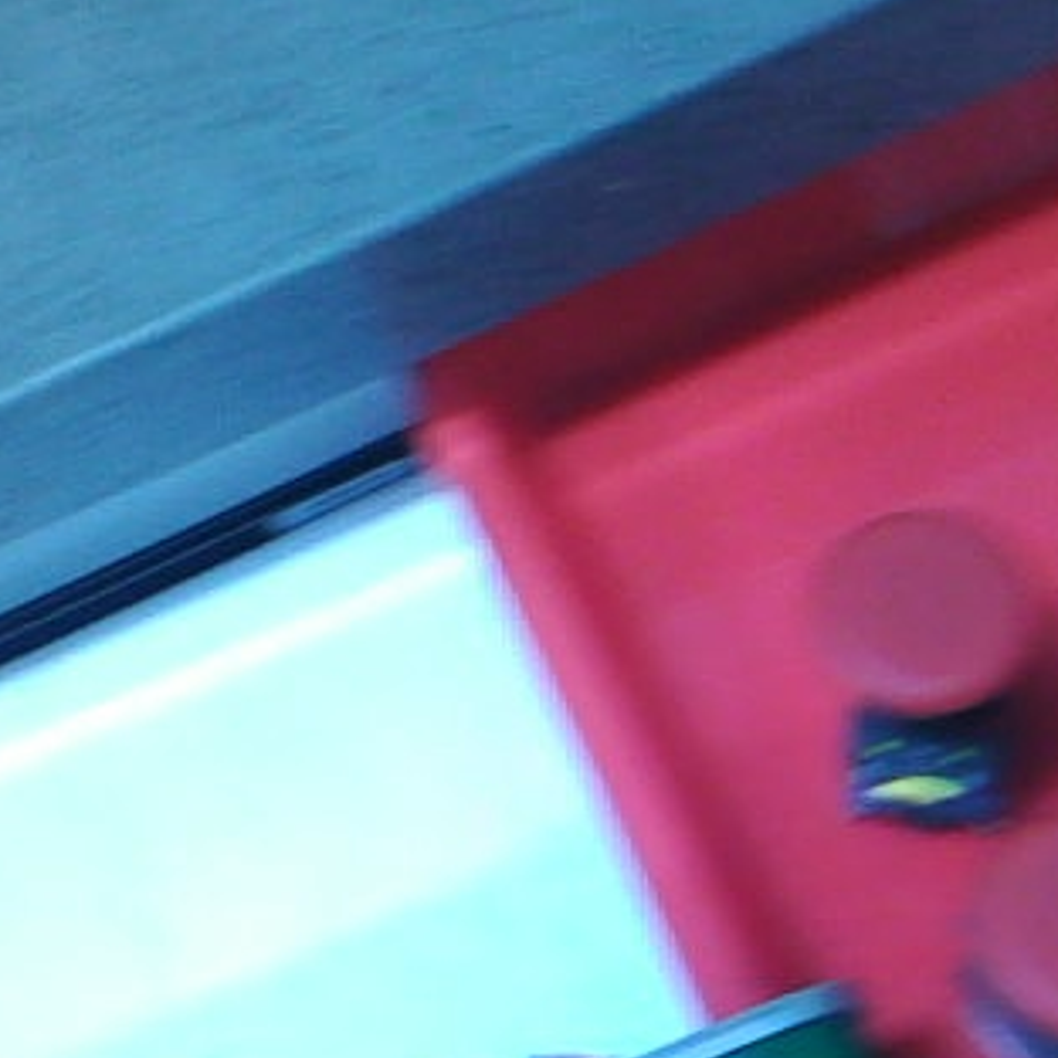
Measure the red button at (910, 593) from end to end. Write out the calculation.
Real size ≈ 3.6 cm
Edges: (875, 521), (967, 706)
Size in pixels = √((967 − 875)² + (706 − 521)²) = 207 px
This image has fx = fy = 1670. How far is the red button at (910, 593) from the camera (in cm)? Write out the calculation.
Distance = focal length × real size / size in pixels = 1670 × 3.6 / 207 = 29.0 cm
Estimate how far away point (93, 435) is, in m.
0.341
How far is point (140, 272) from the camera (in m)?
0.329
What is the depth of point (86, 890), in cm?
39.2
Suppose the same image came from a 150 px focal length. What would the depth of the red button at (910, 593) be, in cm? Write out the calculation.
Distance = focal length × real size / size in pixels = 150 × 3.6 / 207 = 2.6 cm
